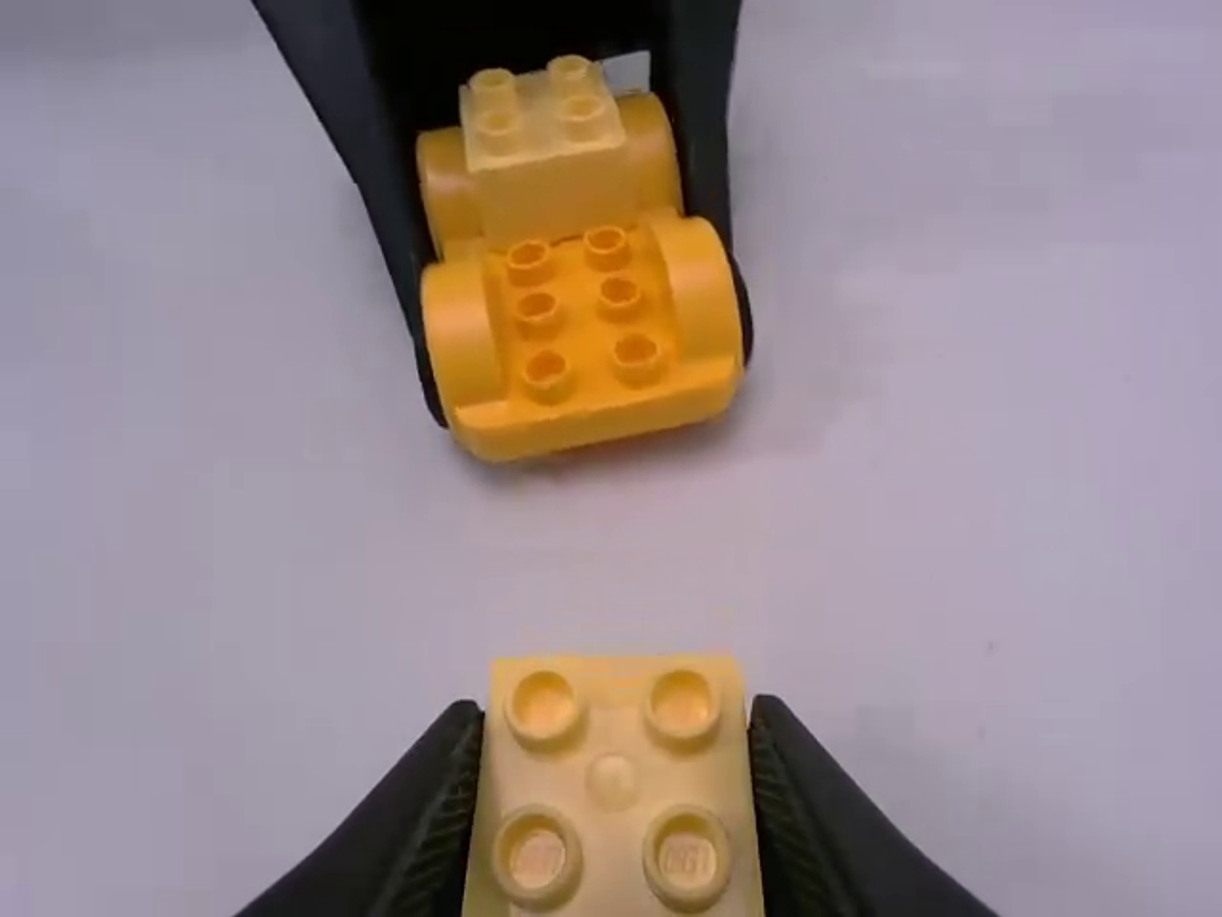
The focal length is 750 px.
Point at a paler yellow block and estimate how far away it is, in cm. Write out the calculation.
Location: (613, 810)
Edge pixels: (480, 787), (749, 787)
Size in the image = 749 − 480 = 269 px
Actual size ≈ 3.2 cm
Distance = focal length × actual size / size in the image = 750 × 3.2 / 269 = 8.9 cm
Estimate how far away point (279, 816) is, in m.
0.114
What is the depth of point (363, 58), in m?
0.144
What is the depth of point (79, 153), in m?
0.239
